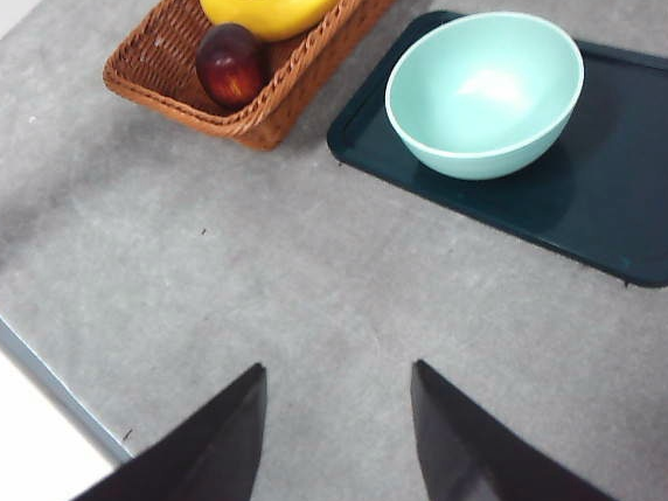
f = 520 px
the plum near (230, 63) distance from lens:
42.2 centimetres
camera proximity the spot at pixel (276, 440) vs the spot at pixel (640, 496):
the spot at pixel (640, 496)
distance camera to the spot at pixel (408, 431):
30.4 centimetres
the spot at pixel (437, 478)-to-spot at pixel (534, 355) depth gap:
20.2 centimetres
